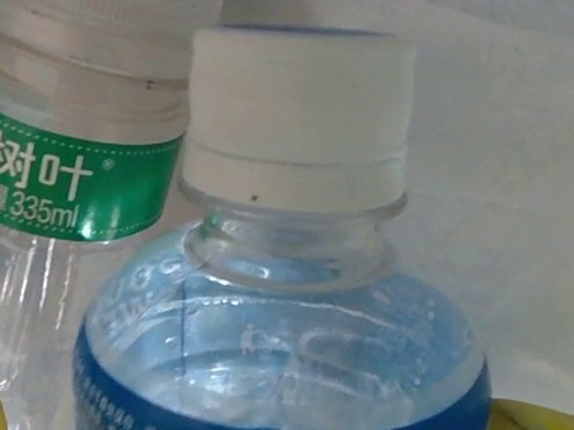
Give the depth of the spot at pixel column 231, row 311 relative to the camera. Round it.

0.07m.

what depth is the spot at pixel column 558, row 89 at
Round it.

0.10m.

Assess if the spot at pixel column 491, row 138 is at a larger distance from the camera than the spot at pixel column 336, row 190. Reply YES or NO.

YES.

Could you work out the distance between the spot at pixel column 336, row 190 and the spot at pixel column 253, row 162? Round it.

0.01m.

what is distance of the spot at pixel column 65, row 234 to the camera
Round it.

0.09m.

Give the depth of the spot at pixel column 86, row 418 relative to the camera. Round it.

0.08m.

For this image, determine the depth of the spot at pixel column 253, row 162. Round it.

0.07m.

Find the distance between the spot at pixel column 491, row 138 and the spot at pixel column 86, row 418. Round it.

0.08m.

